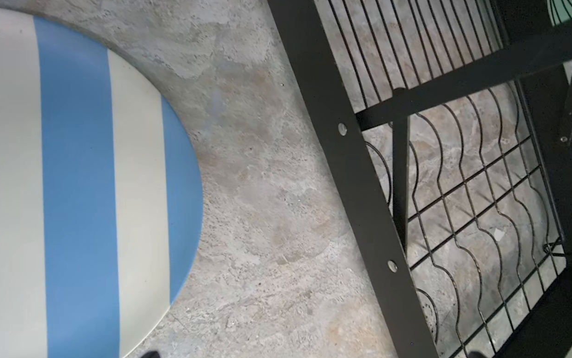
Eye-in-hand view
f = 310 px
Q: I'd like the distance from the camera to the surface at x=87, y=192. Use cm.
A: 19.9 cm
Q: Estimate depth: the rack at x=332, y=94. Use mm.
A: 199 mm
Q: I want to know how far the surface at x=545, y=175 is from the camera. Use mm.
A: 338 mm
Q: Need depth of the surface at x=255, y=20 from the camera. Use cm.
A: 24.8 cm
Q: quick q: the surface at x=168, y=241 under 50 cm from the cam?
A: yep
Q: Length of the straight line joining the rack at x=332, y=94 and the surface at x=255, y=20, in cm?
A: 9.8 cm
